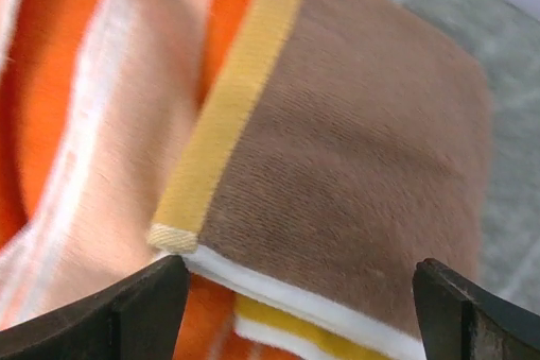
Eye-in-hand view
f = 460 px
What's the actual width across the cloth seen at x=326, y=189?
11.1cm
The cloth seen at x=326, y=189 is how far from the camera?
14.9cm
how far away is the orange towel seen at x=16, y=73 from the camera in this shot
17.1cm
